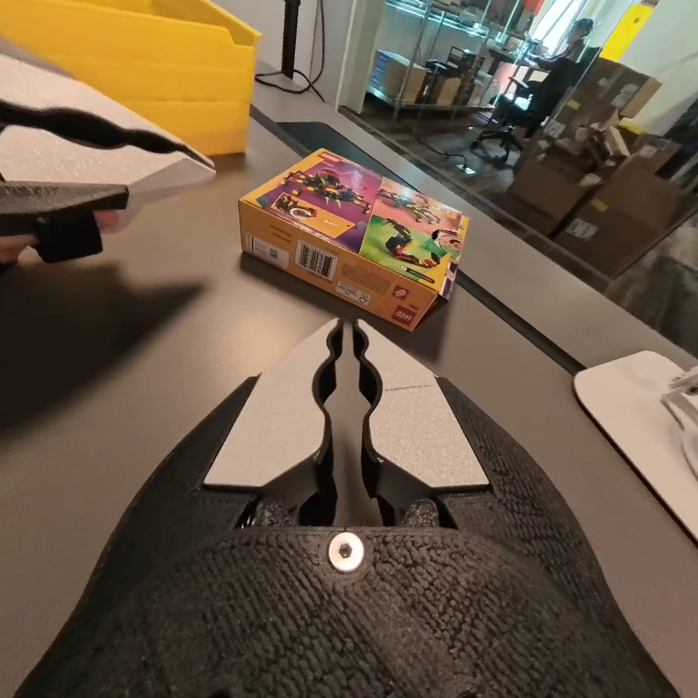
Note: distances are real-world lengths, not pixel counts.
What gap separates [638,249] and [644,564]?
8.488ft

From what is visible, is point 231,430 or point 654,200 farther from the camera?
point 654,200

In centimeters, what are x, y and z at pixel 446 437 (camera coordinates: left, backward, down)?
(-2.5, -7.6, 2.3)

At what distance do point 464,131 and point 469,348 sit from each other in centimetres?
457.3

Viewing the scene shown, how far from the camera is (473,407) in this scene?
8.5 centimetres

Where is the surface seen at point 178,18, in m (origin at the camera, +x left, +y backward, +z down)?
(0.188, -0.323, -0.365)

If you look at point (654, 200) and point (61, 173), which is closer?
point (61, 173)

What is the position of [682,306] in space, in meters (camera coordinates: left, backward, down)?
(-2.465, -2.162, -0.315)

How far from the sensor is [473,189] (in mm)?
2540

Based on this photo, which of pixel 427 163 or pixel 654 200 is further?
pixel 427 163

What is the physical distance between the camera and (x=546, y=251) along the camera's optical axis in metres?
2.13

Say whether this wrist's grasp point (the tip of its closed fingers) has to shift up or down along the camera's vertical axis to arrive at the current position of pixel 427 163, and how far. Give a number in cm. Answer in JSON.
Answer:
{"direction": "up", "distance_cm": 165.2}

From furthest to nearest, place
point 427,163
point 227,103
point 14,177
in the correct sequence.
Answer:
point 427,163, point 227,103, point 14,177

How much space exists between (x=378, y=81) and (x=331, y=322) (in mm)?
3920

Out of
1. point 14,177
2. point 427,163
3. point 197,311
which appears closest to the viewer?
point 14,177

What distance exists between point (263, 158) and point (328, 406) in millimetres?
321

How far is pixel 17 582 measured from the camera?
10.9 centimetres

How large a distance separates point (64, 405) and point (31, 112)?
0.13m

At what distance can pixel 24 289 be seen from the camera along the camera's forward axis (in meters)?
0.18

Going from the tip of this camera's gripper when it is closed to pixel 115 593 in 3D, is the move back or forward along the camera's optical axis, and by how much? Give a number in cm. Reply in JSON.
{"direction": "back", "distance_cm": 10.5}

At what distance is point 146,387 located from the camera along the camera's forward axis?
0.16 metres

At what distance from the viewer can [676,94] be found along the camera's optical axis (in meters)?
4.24

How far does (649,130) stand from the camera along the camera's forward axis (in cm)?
460.4

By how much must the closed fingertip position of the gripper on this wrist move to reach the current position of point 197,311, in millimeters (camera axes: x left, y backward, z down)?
(103, -45, -12)

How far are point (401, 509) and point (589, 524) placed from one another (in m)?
0.18

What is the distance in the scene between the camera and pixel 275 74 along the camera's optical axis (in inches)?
20.57

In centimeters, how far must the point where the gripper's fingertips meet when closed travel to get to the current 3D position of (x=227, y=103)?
29.2
